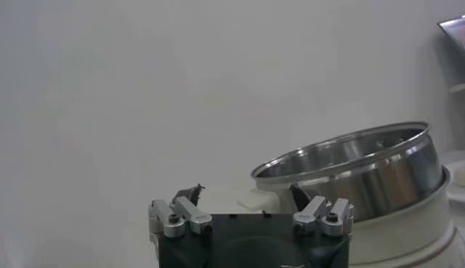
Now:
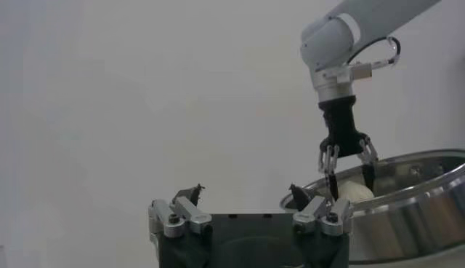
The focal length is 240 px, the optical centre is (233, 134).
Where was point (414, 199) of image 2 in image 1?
[374, 165]
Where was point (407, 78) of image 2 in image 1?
[380, 56]
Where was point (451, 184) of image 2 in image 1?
[408, 152]
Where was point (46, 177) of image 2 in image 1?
[4, 148]
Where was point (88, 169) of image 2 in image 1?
[52, 140]
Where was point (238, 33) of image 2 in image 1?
out of view
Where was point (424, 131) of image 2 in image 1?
[391, 109]
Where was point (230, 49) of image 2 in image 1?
[206, 17]
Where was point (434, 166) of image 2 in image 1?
[396, 138]
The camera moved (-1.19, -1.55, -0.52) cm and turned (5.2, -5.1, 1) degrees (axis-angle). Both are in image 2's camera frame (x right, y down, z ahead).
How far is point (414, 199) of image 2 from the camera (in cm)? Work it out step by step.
Same point in image 1: (374, 165)
Lens distortion: small
Corrected for the turn = (374, 165) rotated by (-5.2, 5.1, -1) degrees = (408, 187)
Parallax in y = 187 − 199 = -12 px
Pixels from centre = 187 − 134 = 53 px
Depth = (focal length × move down − pixels from centre × move ahead) ÷ parallax = (240 × (-1.55) − 53 × (-0.52)) ÷ (-12) = (-372 − (-27.56)) ÷ (-12) = -344.44 ÷ (-12) = 28.7 cm
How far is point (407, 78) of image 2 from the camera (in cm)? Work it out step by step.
Same point in image 1: (380, 56)
Lens distortion: small
Corrected for the turn = (380, 56) rotated by (-5.2, 5.1, -1) degrees = (405, 73)
Parallax in y = 73 − 78 = -5 px, too small to triangulate
Estimated depth ≈ 81.5 cm
